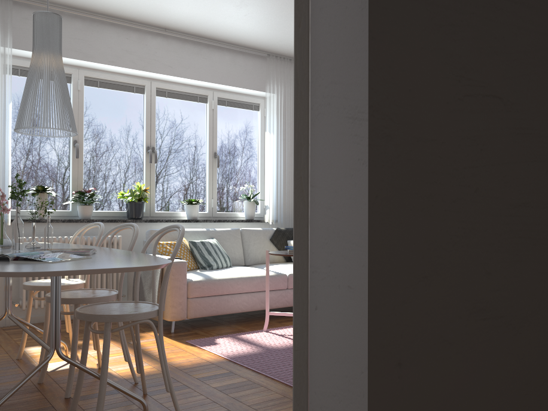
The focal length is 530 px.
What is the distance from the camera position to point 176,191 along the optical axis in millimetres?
5884

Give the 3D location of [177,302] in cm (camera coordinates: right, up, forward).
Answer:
(-79, -80, 435)

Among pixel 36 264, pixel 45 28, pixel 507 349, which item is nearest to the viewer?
pixel 507 349

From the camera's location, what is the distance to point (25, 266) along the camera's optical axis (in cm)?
192

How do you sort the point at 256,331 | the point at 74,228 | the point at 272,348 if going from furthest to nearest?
1. the point at 74,228
2. the point at 256,331
3. the point at 272,348

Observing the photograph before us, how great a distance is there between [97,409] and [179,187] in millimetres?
3755

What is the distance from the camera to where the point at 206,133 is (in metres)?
6.11

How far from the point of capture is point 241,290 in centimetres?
471

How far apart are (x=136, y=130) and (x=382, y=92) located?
530cm

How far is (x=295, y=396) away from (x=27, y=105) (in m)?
2.32

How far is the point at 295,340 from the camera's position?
2.20 ft

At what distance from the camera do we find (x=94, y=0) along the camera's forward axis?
4.79 meters

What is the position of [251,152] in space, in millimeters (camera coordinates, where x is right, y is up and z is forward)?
(-274, 649, 6478)

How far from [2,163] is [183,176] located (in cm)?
192

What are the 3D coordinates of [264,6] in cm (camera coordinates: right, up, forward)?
(-9, 184, 491)

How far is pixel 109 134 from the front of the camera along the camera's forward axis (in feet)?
17.9

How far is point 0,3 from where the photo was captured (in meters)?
4.56

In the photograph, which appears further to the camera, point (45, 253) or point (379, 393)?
point (45, 253)

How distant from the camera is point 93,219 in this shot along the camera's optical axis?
5.05m

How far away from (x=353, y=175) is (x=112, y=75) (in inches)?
209

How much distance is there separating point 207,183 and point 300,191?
548 centimetres

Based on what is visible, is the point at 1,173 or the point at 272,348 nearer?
the point at 272,348

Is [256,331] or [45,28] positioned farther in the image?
[256,331]
